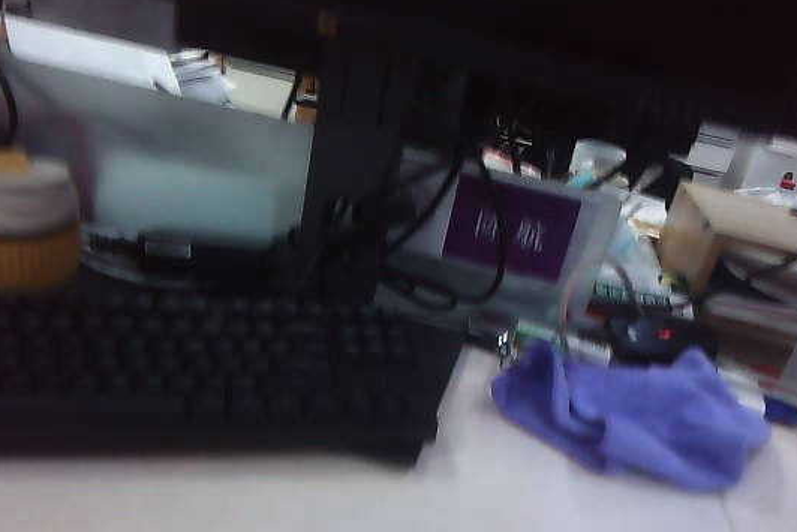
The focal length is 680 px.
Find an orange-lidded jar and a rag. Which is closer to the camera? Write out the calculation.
Orange-lidded jar: pixel (11, 222), depth: about 46.6 cm
Rag: pixel (622, 415), depth: about 55.3 cm
Comparison: 46.6 < 55.3
Closer: orange-lidded jar
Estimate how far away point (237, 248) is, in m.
0.610
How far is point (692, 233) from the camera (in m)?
0.736
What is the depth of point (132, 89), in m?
0.606
